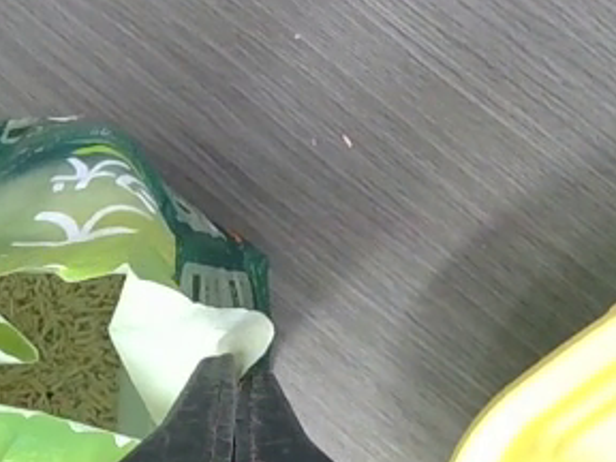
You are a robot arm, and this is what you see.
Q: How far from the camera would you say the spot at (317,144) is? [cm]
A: 35.5 cm
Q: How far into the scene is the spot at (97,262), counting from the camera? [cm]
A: 17.3 cm
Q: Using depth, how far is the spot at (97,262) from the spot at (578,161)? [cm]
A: 23.7 cm
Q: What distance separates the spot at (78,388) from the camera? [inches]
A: 5.9 in
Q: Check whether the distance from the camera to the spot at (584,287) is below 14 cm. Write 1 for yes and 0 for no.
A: 0
